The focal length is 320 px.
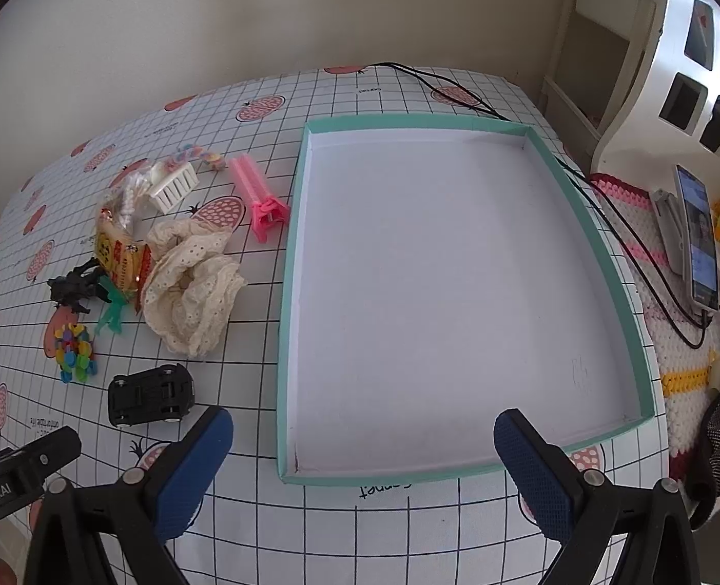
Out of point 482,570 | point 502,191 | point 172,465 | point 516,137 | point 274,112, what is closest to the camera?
point 172,465

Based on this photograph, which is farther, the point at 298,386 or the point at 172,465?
the point at 298,386

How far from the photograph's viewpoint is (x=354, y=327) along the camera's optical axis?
197 mm

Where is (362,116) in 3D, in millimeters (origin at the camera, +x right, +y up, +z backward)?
(2, 170, -270)

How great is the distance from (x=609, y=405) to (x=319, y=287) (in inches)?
8.71

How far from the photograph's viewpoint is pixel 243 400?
0.589 feet

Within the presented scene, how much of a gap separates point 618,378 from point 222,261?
0.946ft

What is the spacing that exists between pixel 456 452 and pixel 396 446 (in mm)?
35

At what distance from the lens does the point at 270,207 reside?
226mm

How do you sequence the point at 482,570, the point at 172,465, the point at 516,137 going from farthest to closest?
the point at 516,137 → the point at 482,570 → the point at 172,465

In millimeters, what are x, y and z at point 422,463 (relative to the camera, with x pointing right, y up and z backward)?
(35, -94, -155)

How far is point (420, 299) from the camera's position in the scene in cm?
20.4

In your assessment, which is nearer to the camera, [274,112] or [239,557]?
[239,557]

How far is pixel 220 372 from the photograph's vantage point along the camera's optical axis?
0.189 meters

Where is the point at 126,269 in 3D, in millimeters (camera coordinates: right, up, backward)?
(-168, 20, -183)

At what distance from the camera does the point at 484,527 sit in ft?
0.439

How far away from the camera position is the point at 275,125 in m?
0.328

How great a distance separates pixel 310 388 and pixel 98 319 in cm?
21.6

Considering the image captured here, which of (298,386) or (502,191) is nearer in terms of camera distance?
(298,386)

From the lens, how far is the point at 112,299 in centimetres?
20.9

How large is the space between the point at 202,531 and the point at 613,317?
316 millimetres

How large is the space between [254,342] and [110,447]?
5.89 inches

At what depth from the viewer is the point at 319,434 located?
0.166m
